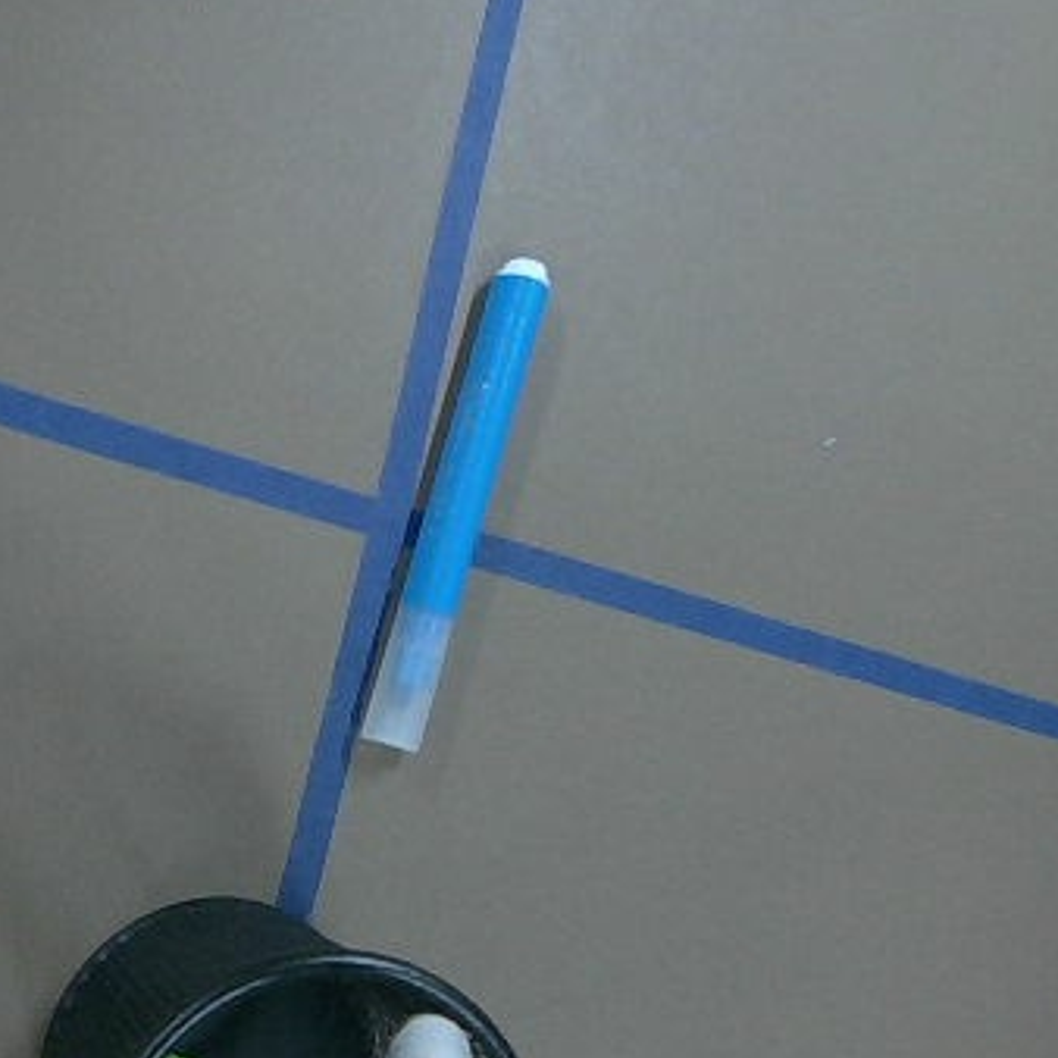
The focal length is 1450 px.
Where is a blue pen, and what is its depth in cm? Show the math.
Position in the image: (414, 652)
Edge pixels: (388, 742), (526, 261)
Span in the image = √((526 − 388)² + (742 − 261)²) = 500 px
Physical span ≈ 13.2 cm
Depth = focal length × physical span / span in the image = 1450 × 13.2 / 500 = 38.3 cm
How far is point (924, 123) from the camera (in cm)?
44.6
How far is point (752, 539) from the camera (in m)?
0.41
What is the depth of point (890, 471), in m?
0.43
